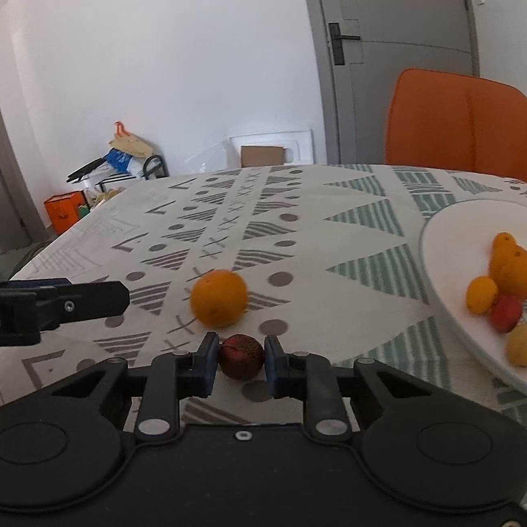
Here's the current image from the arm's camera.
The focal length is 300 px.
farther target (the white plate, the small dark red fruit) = white plate
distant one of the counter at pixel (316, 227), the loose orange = counter
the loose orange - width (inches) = 1.5
